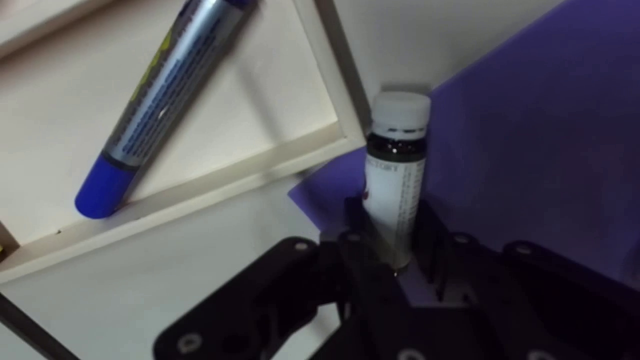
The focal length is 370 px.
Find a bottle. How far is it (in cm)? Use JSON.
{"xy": [401, 110], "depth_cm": 13.4}
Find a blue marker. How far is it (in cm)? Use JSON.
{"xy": [207, 20], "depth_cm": 13.7}
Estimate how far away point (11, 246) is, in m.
0.201
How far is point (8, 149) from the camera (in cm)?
18.0
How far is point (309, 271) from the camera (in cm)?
11.8
